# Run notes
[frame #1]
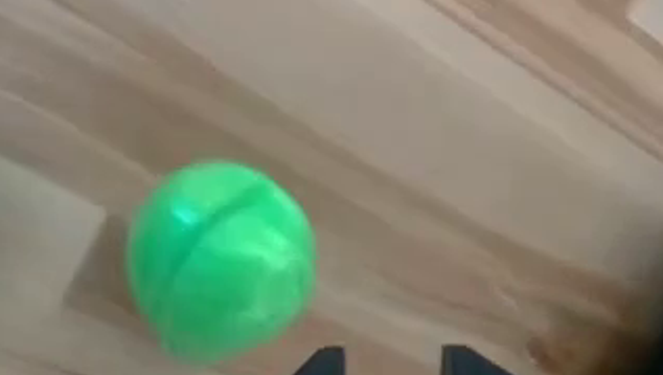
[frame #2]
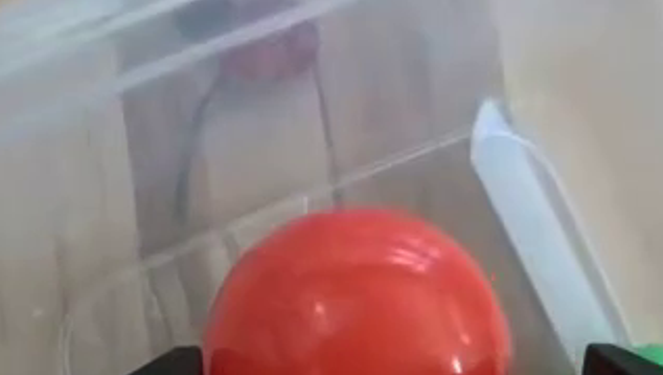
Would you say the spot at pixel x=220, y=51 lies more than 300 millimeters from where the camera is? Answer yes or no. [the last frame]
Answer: No
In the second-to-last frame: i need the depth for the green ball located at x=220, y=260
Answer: 164 millimeters
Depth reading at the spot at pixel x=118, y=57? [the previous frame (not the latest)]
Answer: 195 millimeters
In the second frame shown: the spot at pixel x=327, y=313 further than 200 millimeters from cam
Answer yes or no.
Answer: No
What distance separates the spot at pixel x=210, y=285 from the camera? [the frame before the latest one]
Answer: 164 millimeters
